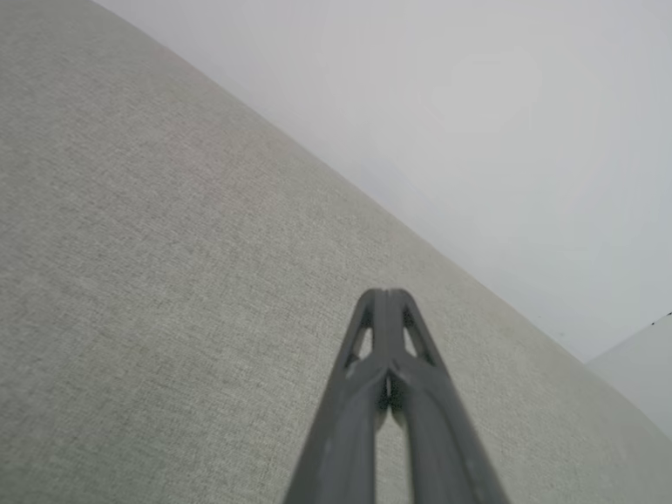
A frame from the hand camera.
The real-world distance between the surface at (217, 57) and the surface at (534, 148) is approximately 45.2 cm.
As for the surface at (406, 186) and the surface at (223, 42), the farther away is the surface at (406, 186).
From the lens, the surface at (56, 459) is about 16.5 cm away.
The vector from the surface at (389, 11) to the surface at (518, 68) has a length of 18.0 cm.
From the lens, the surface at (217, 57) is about 56.8 cm away.
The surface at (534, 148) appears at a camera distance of 58.2 cm.
